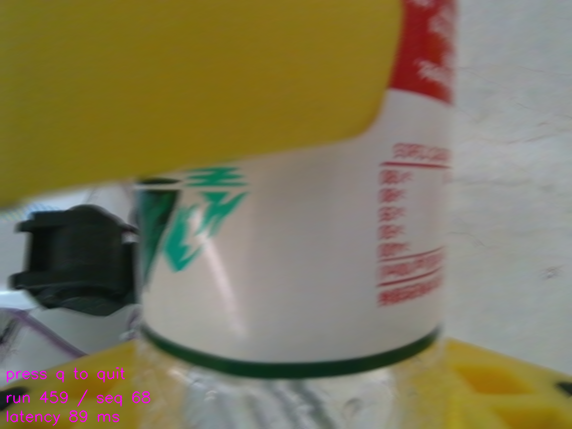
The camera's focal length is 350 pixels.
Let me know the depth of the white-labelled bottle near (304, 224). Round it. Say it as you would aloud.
two inches
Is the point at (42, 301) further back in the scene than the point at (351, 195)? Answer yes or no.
yes
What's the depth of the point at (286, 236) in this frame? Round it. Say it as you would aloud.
two inches
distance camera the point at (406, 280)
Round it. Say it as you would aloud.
three inches
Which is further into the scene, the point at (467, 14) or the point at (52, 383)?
the point at (467, 14)
